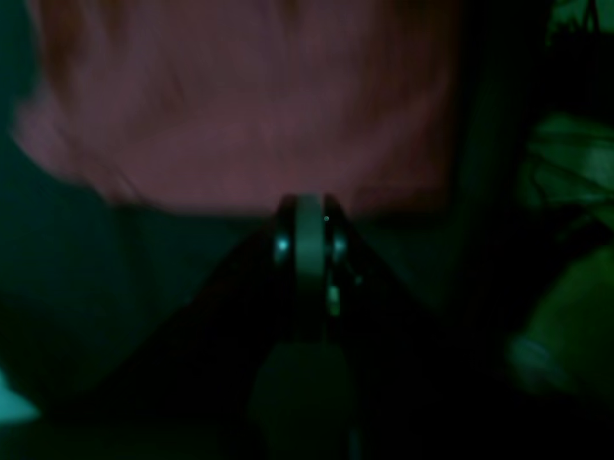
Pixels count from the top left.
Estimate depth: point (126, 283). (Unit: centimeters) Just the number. 27.6
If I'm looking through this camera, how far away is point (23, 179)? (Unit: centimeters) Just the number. 27.3
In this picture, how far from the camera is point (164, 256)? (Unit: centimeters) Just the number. 24.6
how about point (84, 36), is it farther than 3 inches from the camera Yes.
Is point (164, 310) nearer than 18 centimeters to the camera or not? No.
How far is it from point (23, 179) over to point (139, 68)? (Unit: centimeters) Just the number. 16.2
